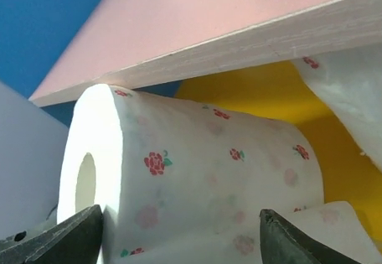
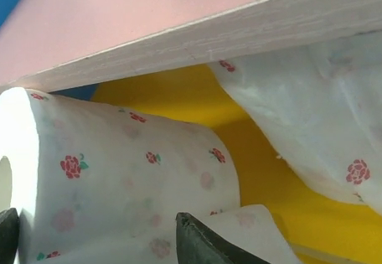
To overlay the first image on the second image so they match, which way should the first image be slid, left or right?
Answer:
left
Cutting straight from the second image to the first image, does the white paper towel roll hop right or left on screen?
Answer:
right
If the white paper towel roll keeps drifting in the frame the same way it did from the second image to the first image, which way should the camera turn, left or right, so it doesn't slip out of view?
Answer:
right
